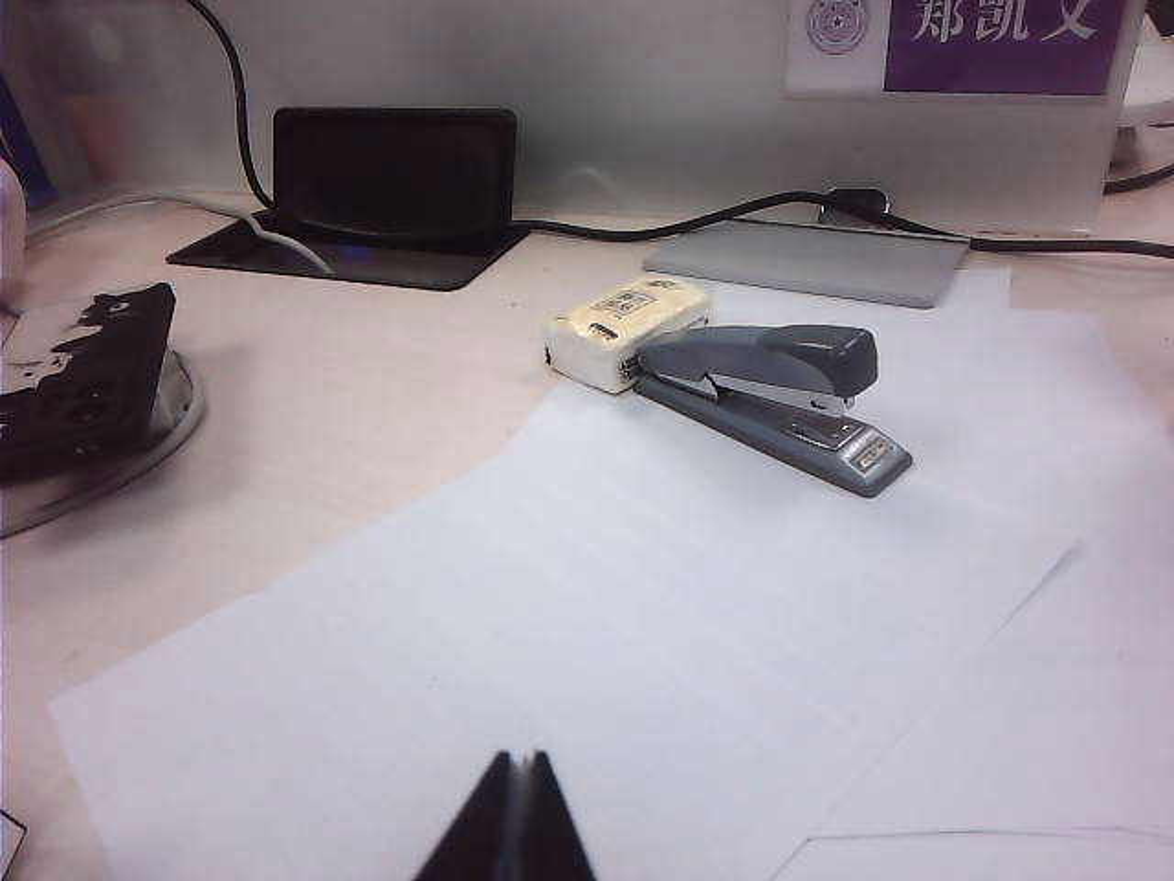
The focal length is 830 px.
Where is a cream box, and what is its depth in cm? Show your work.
Position in the image: (620, 325)
Edges: (557, 369), (709, 296)
Apparent size = sqrt((709 - 557)**2 + (369 - 296)**2) = 169 px
Physical size ~ 8.9 cm
Distance = focal length * physical size / apparent size = 830 * 8.9 / 169 = 43.7 cm
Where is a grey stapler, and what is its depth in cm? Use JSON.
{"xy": [780, 393], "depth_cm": 35.6}
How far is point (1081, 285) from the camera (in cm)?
46.9
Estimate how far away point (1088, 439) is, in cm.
35.4
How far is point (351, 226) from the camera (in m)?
0.666
